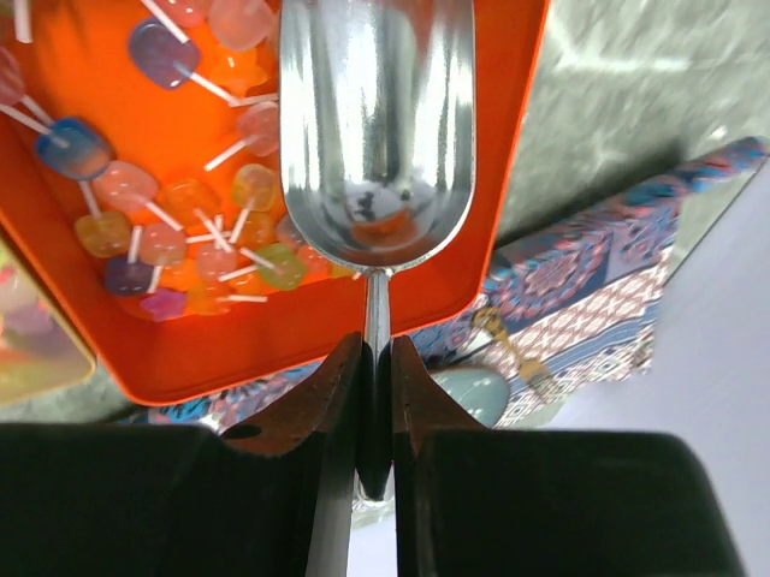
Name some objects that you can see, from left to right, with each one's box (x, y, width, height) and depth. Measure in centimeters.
1. orange tray: [0, 0, 549, 405], 16.3 cm
2. lollipop: [36, 117, 76, 63], 17.7 cm
3. lollipop: [75, 182, 56, 76], 20.5 cm
4. lollipop: [94, 160, 89, 71], 19.5 cm
5. lollipop: [129, 18, 110, 88], 17.1 cm
6. patterned cloth: [129, 137, 640, 295], 42.8 cm
7. lollipop: [138, 224, 50, 43], 22.0 cm
8. lollipop: [196, 243, 42, 38], 23.6 cm
9. lollipop: [205, 101, 74, 71], 20.2 cm
10. lollipop: [208, 0, 68, 52], 17.3 cm
11. lollipop: [209, 44, 61, 59], 18.4 cm
12. lollipop: [230, 163, 50, 80], 22.0 cm
13. lollipop: [237, 212, 40, 38], 23.6 cm
14. lollipop: [256, 243, 51, 48], 25.3 cm
15. lollipop: [276, 214, 31, 35], 24.2 cm

